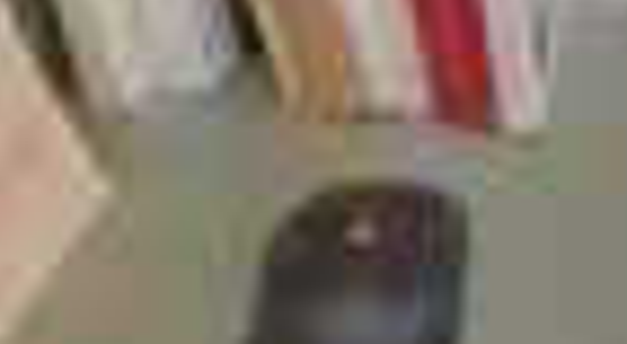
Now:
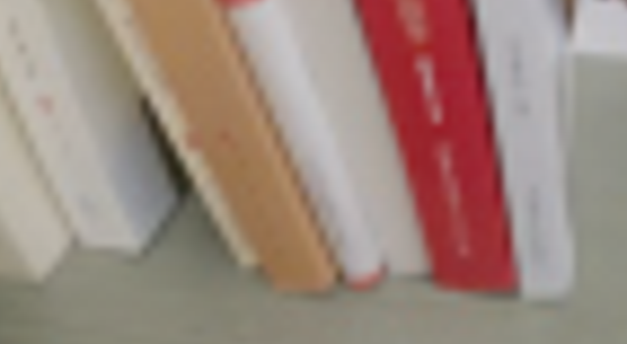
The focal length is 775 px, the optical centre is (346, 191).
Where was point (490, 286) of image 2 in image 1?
[477, 120]
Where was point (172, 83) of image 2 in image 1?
out of view
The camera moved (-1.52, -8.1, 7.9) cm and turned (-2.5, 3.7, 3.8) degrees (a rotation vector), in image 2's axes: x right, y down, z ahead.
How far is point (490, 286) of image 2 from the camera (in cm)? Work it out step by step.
Same point in image 1: (477, 120)
Lens distortion: small
With the camera's turn undone = (477, 120) rotated by (2.5, -3.7, -3.8) degrees = (421, 80)
Shift in y = 80 - 286 = -206 px
Pixels from centre = 80 - 191 = -111 px
Depth = (focal length * move down - pixels from centre * move ahead) / shift = (775 * (-8.1) - (-111) * 7.9) / (-206) = (-6277.5 - (-876.9)) / (-206) = -5400.6 / (-206) = 26.2 cm
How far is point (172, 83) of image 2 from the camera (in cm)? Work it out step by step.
Same point in image 1: out of view, so can't triangulate
Estimated depth ≈ 21.4 cm
